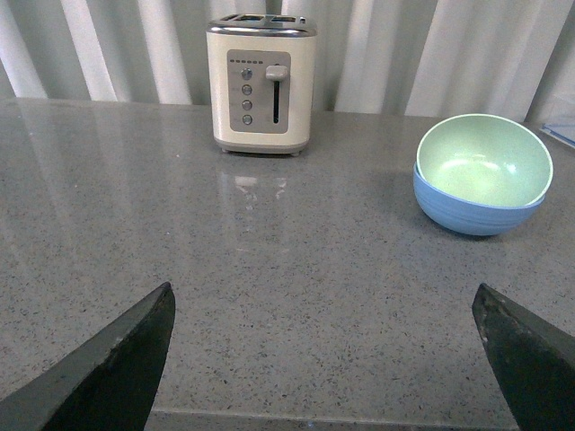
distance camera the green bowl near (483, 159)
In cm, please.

42.2 cm

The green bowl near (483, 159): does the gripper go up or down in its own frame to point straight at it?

down

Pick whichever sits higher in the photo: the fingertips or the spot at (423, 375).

the fingertips

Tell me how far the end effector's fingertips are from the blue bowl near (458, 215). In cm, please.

29.9 cm

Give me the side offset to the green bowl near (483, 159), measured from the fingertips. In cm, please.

22.5 cm right

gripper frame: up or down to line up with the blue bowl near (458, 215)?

down

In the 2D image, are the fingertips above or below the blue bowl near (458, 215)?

below

